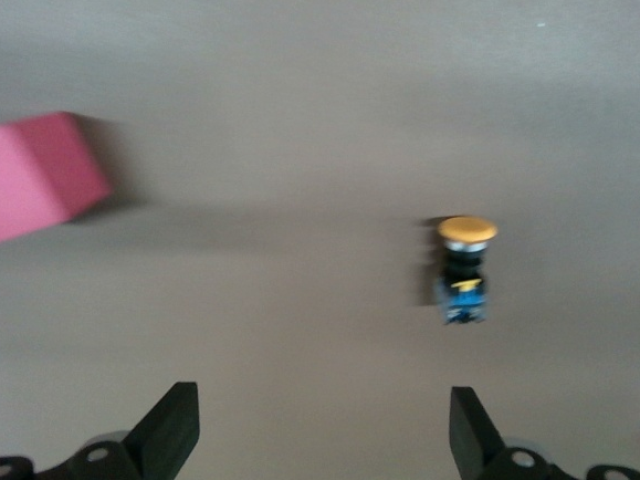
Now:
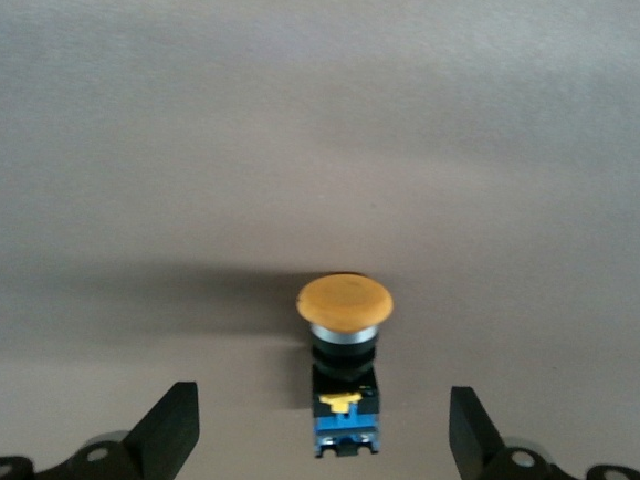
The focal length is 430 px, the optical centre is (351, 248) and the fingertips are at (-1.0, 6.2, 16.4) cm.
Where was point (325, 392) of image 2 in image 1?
[454, 281]
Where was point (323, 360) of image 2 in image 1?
[454, 261]
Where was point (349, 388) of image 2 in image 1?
[469, 278]
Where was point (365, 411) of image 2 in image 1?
[479, 293]
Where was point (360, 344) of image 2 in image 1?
[476, 252]
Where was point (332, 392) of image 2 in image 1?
[458, 280]
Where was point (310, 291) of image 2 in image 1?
[445, 224]
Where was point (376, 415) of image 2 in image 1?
[484, 295]
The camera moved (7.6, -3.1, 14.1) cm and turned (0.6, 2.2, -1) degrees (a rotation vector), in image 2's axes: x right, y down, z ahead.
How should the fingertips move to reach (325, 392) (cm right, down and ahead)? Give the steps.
In image 1: (454, 281)
Lens distortion: small
Without the rotation = (454, 281) rotated by (-0.6, -2.2, 1) degrees = (436, 287)
Shift in x = 436 - 325 = 111 px
Pixels from centre = 436 - 351 = 85 px
Depth = (focal length · move right - pixels from centre · move ahead) / shift = (430 · 7.6 - 85 · 14.1) / 111 = (3268 - 1198.5) / 111 = 2069.5 / 111 = 18.6 cm
Right of the camera = (x - centre x) · depth / focal length = (325 - 351) · 18.6 / 430 = -1.1 cm
Down from the camera = (y - centre y) · depth / focal length = (392 - 248) · 18.6 / 430 = 6.2 cm
From the fingertips = (right, down, depth) - fingertips = (-1.1, 6.2, 18.6) - (-1.0, 6.2, 16.4) = (-0.1, 0.0, 2.2) cm
Is that point where the fingertips would close? no
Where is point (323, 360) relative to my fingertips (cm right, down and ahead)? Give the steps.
In image 1: (454, 261)
Lens distortion: small
Without the rotation = (454, 261) rotated by (-0.6, -2.2, 1) degrees = (436, 267)
Shift in x = 436 - 323 = 113 px
Pixels from centre = 436 - 351 = 85 px
Depth = (focal length · move right - pixels from centre · move ahead) / shift = (430 · 7.6 - 85 · 14.1) / 113 = (3268 - 1198.5) / 113 = 2069.5 / 113 = 18.3 cm
Right of the camera = (x - centre x) · depth / focal length = (323 - 351) · 18.3 / 430 = -1.2 cm
Down from the camera = (y - centre y) · depth / focal length = (360 - 248) · 18.3 / 430 = 4.8 cm
From the fingertips = (right, down, depth) - fingertips = (-1.2, 4.8, 18.3) - (-1.0, 6.2, 16.4) = (-0.2, -1.4, 1.9) cm
Is that point where the fingertips would close? no
